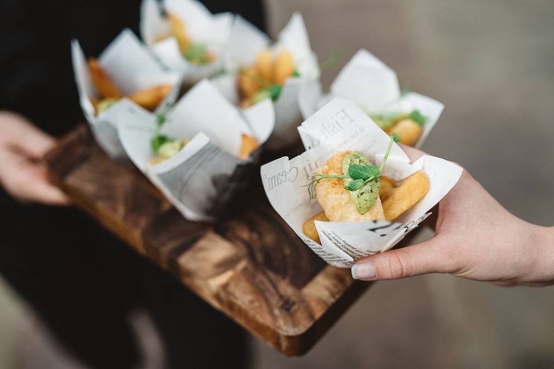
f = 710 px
- Estimate the camera's range to the french fry at pixel (405, 195).
- Approximately 16.7 inches.
- Quick one: depth of the fried fish piece at pixel (341, 195)?
- 16.6 inches, roughly.
- Answer this for the image: pixel (228, 216) closer to the camera than the white paper wrapper at pixel (319, 150)?
- no
- How far is it from the fried fish piece at pixel (341, 195) over to the white paper wrapper at pixel (319, 150)?
- It comes to 1.5 inches.
- Which of these two is further from the camera: pixel (259, 215), the green leaf garnish at pixel (355, 172)?
- Pixel (259, 215), by depth.
